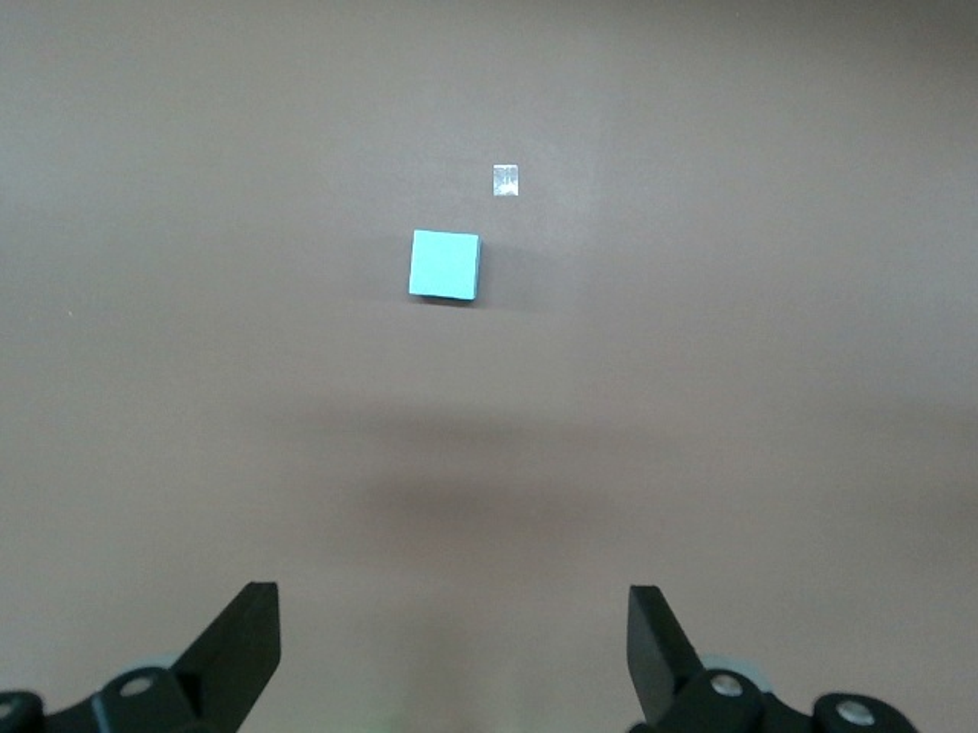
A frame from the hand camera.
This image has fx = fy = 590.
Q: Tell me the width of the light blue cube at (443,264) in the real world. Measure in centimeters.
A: about 6.2 cm
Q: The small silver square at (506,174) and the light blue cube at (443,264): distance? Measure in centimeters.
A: about 11.8 cm
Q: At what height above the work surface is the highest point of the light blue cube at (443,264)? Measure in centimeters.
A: about 5.0 cm
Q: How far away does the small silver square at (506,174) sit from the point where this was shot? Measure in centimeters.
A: about 59.0 cm
